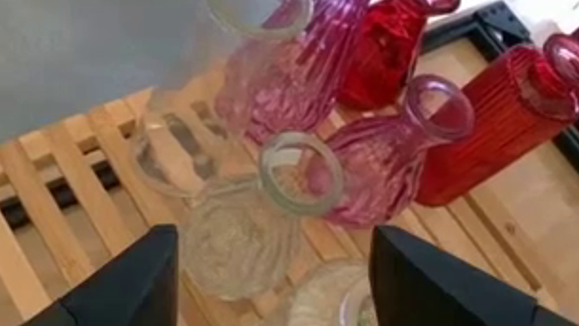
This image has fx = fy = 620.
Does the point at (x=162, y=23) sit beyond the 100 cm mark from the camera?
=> Yes.
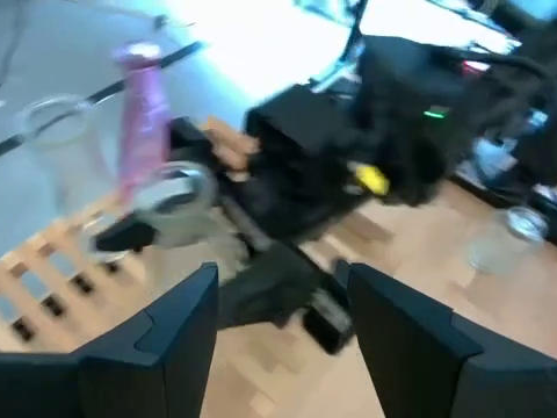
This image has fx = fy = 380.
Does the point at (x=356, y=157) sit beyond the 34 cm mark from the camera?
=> No.
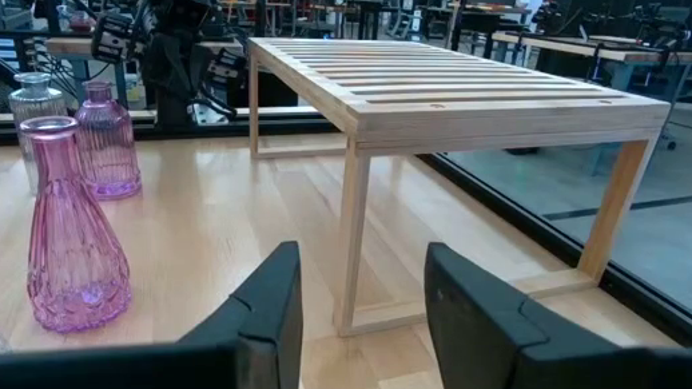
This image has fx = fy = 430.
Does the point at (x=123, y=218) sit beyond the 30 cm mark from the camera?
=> Yes.
